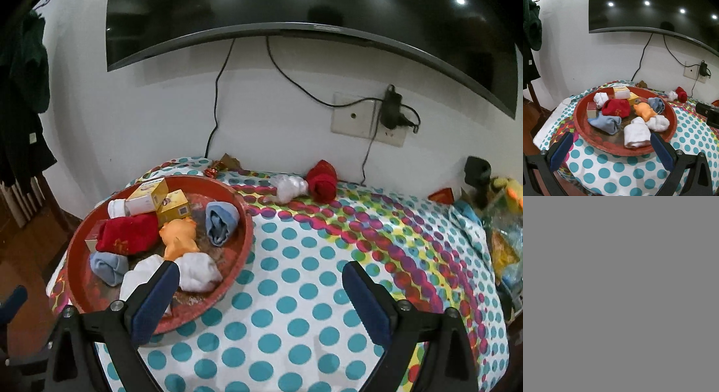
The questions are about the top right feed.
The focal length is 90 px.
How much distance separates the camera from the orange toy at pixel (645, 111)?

approx. 26.7cm

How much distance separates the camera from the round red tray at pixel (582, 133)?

approx. 18.5cm

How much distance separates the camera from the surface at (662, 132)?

approx. 24.2cm

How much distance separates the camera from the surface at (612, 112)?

approx. 24.3cm

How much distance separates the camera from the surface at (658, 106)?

approx. 30.1cm

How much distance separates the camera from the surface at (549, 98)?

approx. 92.4cm

